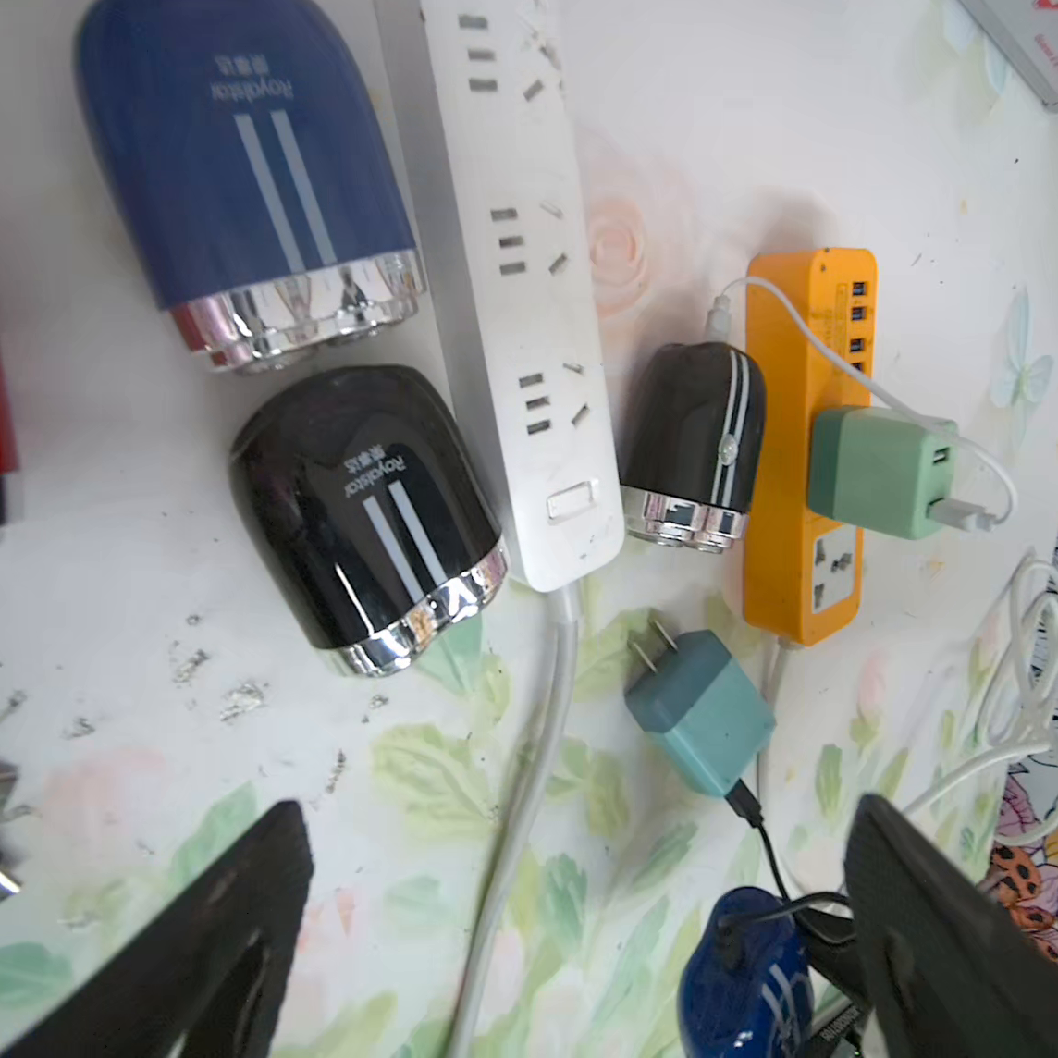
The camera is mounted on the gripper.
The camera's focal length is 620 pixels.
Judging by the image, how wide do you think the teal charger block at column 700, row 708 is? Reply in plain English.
Just about 6 centimetres.

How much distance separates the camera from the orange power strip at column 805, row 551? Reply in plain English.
The camera is 26 centimetres from the orange power strip at column 805, row 551.

